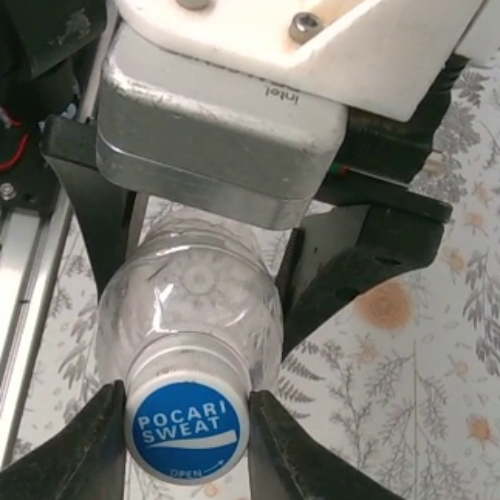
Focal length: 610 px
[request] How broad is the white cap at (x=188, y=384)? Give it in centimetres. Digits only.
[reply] 2.7
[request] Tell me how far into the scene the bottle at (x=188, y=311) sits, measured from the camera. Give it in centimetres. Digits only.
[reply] 16.4
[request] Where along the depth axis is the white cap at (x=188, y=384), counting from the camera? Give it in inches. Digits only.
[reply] 5.2
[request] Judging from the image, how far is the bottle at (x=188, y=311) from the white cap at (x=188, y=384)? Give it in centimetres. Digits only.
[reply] 3.7
